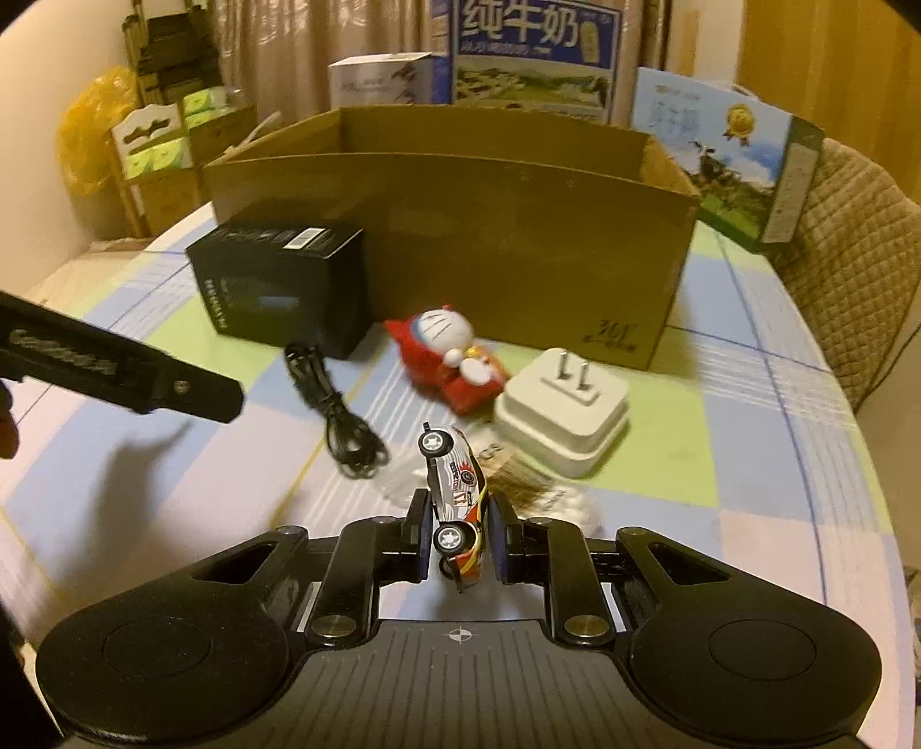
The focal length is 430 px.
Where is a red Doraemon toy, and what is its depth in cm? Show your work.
Location: (439, 355)
Edge pixels: (414, 316), (481, 405)
Span in the image = sqrt((481 - 414)^2 + (405 - 316)^2) = 111 px
Physical span: about 6.3 cm
Depth = focal length * physical span / span in the image = 430 * 6.3 / 111 = 24.4 cm
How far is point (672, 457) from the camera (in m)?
0.227
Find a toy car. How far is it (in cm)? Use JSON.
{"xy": [455, 477], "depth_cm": 13.6}
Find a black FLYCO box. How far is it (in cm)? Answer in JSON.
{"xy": [276, 287], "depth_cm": 25.1}
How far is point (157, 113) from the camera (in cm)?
102.1
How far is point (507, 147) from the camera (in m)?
0.376
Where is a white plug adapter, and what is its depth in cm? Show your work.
Location: (564, 407)
Edge pixels: (518, 374), (612, 442)
Span in the image = sqrt((612 - 518)^2 + (442 - 374)^2) = 116 px
Physical span: about 6.2 cm
Depth = focal length * physical span / span in the image = 430 * 6.2 / 116 = 23.0 cm
